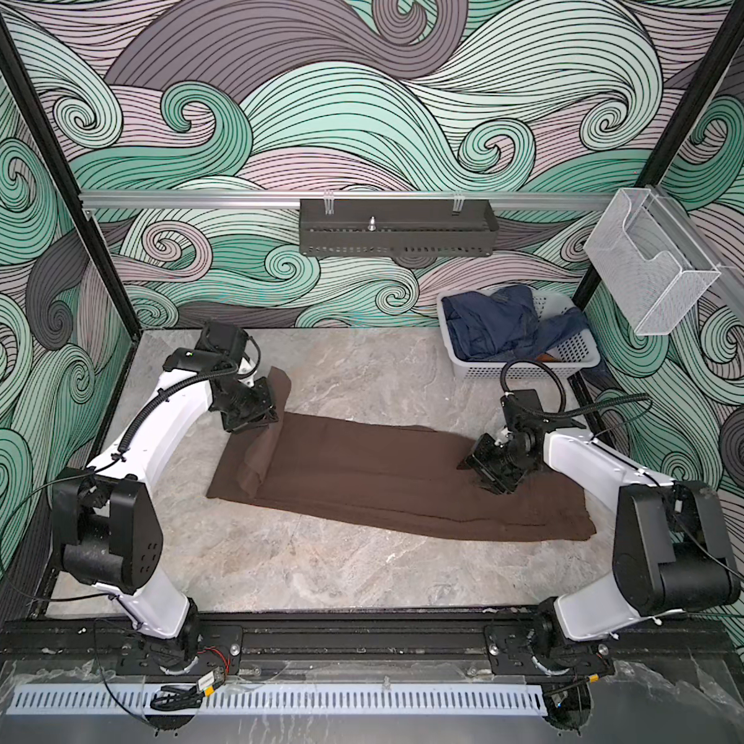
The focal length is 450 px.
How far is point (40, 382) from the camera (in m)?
0.885
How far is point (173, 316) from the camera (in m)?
1.265
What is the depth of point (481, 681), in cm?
72.4
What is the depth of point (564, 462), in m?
0.625
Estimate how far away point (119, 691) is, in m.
0.712
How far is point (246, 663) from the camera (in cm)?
74.0
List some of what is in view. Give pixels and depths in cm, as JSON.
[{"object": "white slotted cable duct", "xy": [452, 700], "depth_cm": 70.7}, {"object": "blue denim trousers", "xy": [500, 323], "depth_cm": 114.9}, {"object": "black base rail", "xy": [70, 643], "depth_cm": 75.7}]
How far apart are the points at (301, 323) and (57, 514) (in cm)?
88.8
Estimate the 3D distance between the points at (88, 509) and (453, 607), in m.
0.648
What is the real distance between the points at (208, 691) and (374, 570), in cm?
33.0
